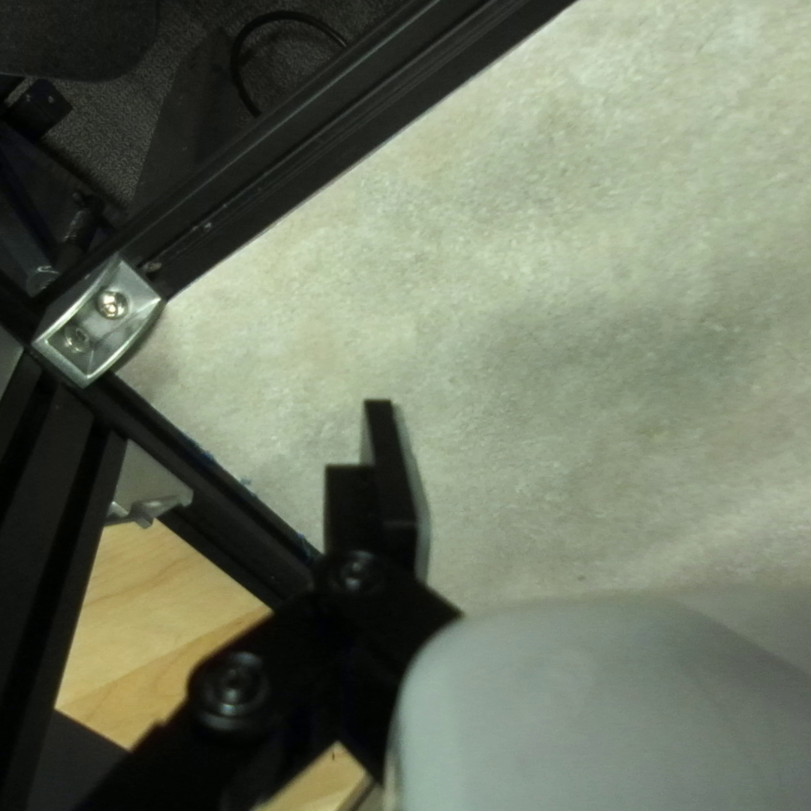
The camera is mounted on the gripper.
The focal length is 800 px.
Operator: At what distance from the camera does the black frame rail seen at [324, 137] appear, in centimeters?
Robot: approx. 20.4 centimeters
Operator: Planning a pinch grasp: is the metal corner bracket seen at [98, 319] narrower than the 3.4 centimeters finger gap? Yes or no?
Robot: yes
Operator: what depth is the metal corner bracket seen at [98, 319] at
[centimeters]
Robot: approx. 22.6 centimeters
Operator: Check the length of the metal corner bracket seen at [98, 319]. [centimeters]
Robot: approx. 3.5 centimeters
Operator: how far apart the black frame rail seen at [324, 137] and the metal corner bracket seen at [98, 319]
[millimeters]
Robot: approx. 80 millimeters
